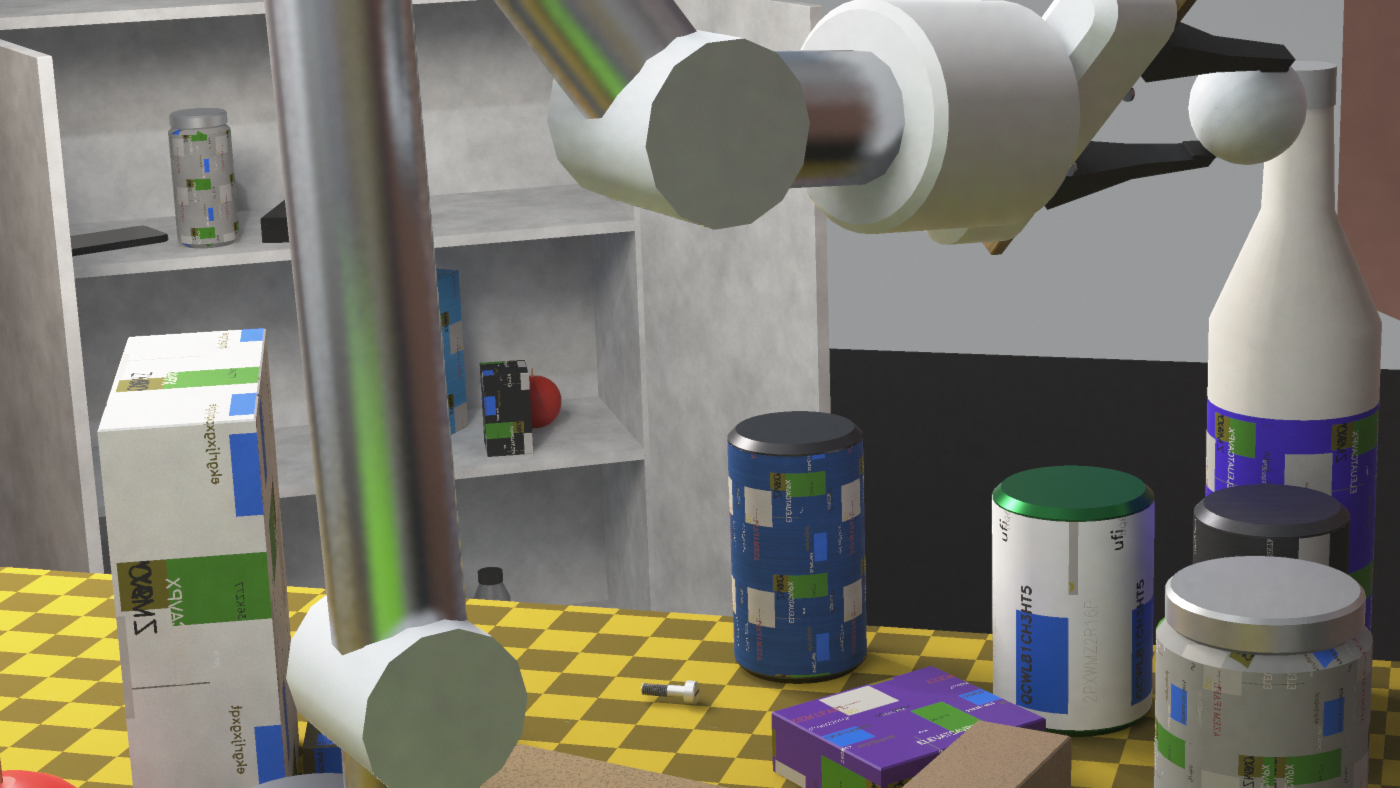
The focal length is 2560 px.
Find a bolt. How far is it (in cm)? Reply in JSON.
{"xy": [674, 691], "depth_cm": 122.7}
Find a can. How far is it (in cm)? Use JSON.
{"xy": [797, 546], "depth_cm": 122.6}
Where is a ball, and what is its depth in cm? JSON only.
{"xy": [1248, 114], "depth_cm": 86.2}
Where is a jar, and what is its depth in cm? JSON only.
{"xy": [1262, 677], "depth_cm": 96.7}
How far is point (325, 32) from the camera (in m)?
0.68
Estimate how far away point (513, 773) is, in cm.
110.2
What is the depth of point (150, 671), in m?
1.02
